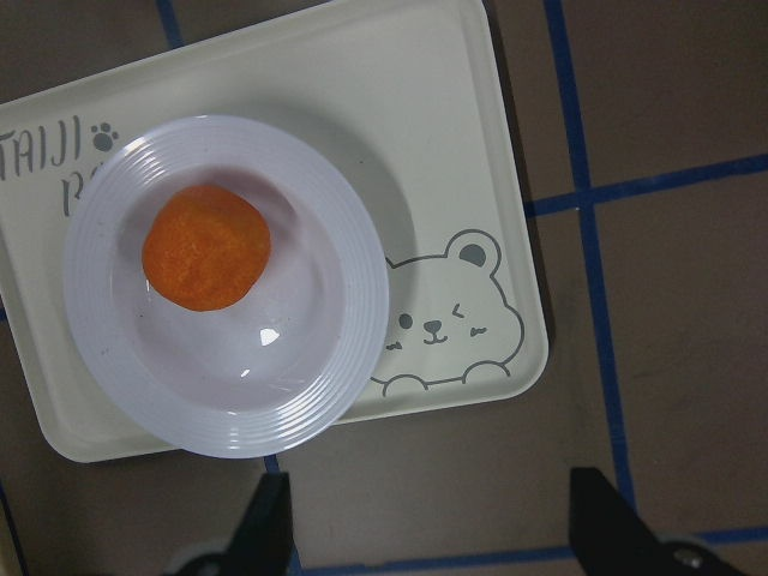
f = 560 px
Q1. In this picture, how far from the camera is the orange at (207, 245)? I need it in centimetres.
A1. About 30.6 cm.

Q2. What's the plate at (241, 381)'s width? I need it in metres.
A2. About 0.226 m.

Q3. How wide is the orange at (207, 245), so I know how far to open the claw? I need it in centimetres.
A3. About 6.5 cm.

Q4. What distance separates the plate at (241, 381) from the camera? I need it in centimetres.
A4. About 40.1 cm.

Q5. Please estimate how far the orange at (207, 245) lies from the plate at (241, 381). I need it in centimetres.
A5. About 13.1 cm.

